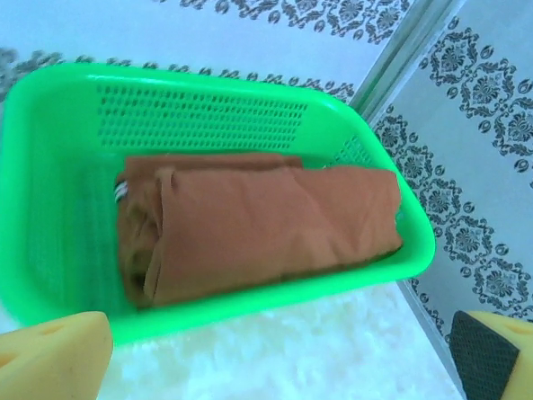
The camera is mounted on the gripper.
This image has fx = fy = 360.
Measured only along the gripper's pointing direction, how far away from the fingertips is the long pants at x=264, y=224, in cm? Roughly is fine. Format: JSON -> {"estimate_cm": 17}
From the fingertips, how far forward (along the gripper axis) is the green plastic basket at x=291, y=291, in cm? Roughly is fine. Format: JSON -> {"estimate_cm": 14}
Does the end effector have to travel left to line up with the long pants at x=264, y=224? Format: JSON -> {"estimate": true}
